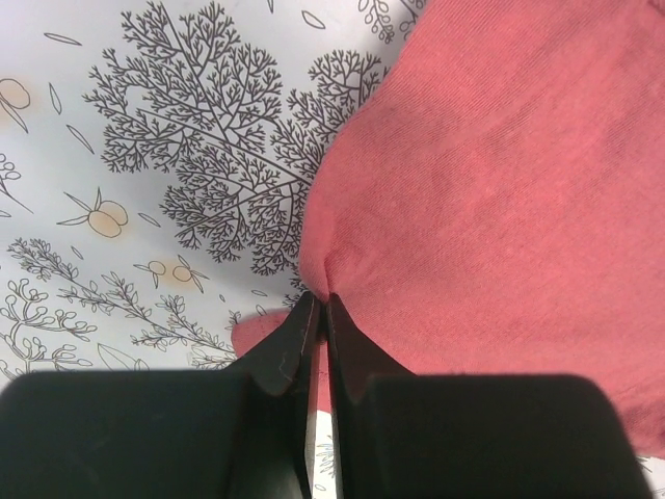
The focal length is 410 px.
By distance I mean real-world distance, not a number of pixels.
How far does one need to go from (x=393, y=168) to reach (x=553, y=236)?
6.0 centimetres

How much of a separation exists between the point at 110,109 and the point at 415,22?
0.09 m

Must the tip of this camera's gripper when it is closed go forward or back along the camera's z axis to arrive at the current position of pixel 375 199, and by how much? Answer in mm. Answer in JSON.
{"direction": "back", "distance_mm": 19}

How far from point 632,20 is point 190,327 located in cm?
16.7

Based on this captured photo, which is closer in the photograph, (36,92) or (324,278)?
(36,92)

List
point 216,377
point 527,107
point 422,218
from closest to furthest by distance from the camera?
point 216,377 < point 527,107 < point 422,218

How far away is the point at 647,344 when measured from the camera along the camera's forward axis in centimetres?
16.0

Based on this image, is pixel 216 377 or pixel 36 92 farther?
pixel 36 92

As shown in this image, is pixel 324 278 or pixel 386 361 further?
pixel 324 278

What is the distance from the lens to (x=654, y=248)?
13.7cm

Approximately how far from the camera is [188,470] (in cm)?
2.9

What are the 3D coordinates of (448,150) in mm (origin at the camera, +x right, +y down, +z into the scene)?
(37, -30, 120)

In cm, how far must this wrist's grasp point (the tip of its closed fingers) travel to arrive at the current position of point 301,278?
1.2

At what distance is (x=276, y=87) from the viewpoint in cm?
11.1

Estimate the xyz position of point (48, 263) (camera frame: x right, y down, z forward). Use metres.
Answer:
(-0.100, 0.004, 0.146)

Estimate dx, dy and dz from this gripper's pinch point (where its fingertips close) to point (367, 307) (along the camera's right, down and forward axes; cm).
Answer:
(1.7, 0.2, 0.4)

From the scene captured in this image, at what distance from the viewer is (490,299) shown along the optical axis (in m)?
0.15

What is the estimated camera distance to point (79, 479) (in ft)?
0.09

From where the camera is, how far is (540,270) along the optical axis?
0.14 metres

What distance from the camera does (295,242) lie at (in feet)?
0.45

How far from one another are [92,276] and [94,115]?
0.06m

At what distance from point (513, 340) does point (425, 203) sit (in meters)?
0.07

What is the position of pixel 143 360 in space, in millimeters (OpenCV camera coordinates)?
(-77, 45, 172)

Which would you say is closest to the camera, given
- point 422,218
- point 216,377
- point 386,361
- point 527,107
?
point 216,377

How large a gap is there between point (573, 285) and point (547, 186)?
0.143ft

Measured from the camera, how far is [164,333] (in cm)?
16.3

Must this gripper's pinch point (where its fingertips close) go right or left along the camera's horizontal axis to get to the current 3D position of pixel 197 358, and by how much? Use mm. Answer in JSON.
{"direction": "left", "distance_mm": 52}
